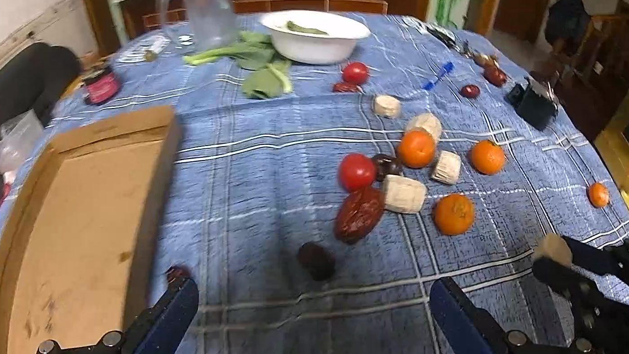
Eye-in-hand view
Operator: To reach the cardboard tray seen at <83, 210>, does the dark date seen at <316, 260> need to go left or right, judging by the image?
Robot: left
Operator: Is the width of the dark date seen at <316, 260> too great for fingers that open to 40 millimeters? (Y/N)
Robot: N
